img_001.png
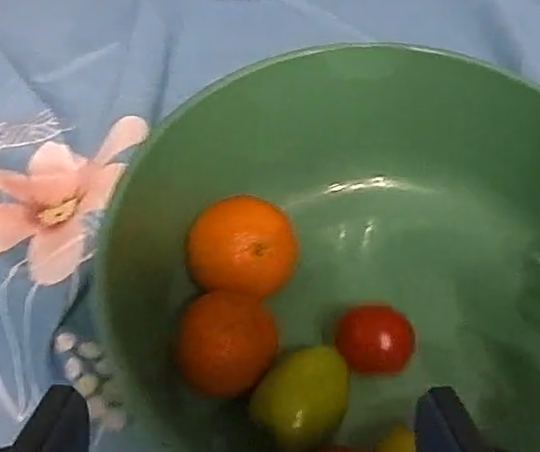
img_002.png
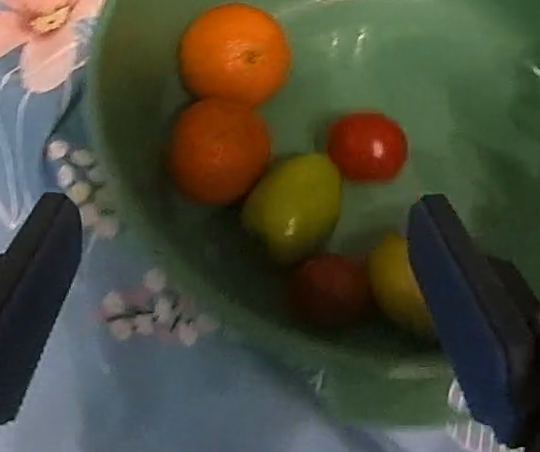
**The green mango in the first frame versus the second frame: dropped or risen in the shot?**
dropped

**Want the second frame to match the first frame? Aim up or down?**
up

